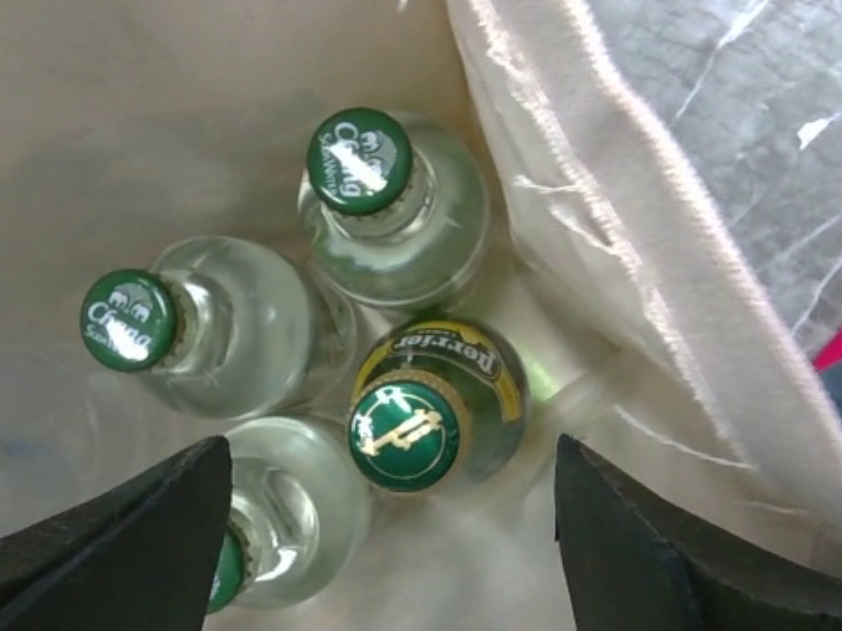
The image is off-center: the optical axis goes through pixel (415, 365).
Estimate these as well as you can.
Where would the Perrier bottle be in the camera's coordinate system (x right, y up, z backward)? Give x, y, z in cm. (0.6, -1.2, -16.1)
